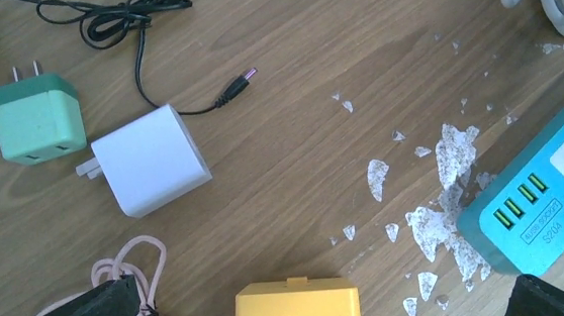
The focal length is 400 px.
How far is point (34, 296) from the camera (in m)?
0.23
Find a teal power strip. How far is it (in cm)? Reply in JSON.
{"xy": [545, 197], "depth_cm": 23.1}
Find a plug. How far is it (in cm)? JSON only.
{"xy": [39, 125], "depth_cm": 23.0}
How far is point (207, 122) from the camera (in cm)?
26.1
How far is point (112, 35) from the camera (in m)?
0.27
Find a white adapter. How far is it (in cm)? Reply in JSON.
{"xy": [150, 161], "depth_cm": 22.6}
